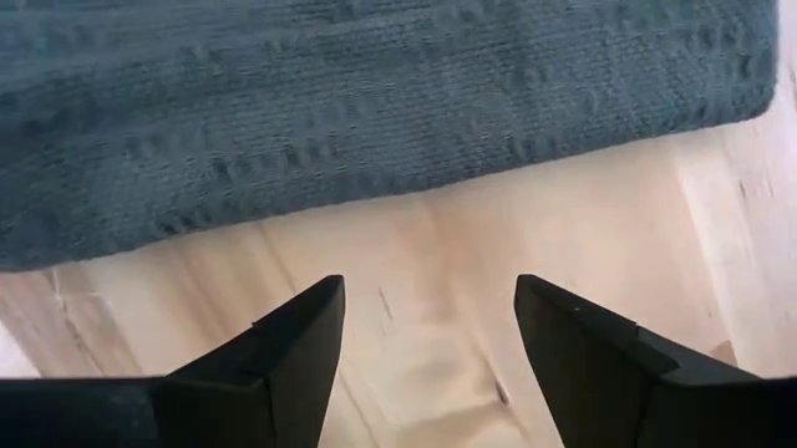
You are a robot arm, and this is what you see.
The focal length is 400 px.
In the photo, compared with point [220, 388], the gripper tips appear higher.
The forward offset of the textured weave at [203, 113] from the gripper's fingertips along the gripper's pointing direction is 0.7 inches.
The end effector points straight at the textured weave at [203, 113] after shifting 2.5 inches to the left and 1.8 inches up.
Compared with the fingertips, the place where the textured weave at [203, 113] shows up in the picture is higher.
